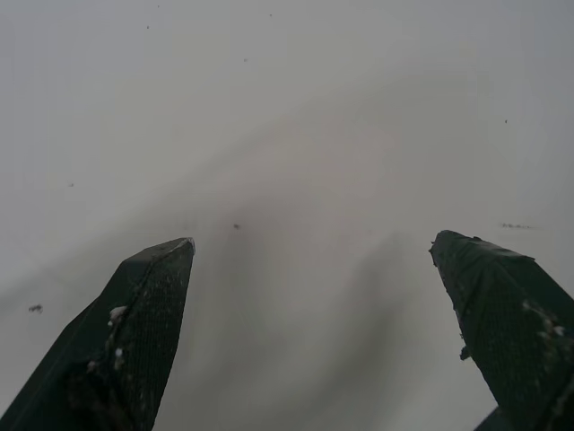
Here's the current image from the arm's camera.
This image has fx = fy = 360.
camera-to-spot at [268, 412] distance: 11.5 centimeters
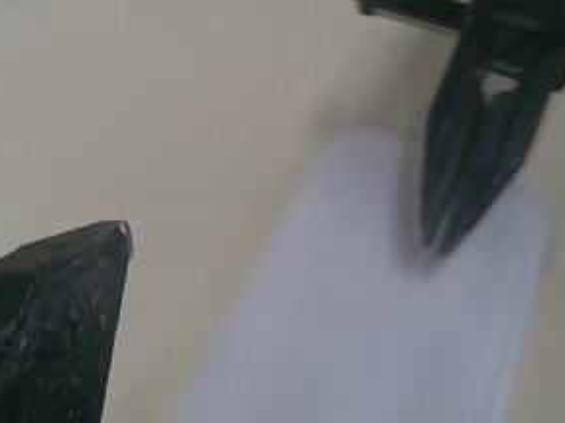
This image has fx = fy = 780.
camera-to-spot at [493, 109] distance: 22.8 centimeters
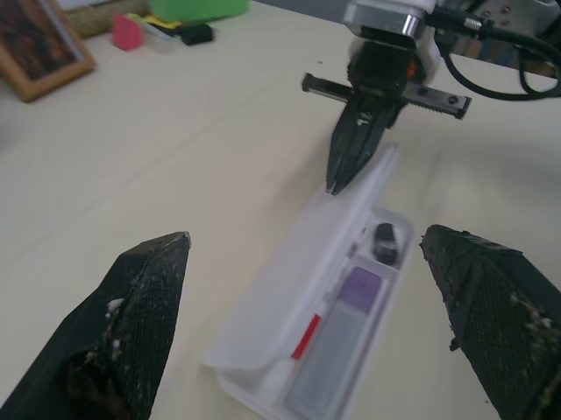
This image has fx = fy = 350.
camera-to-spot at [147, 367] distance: 6.9 centimeters
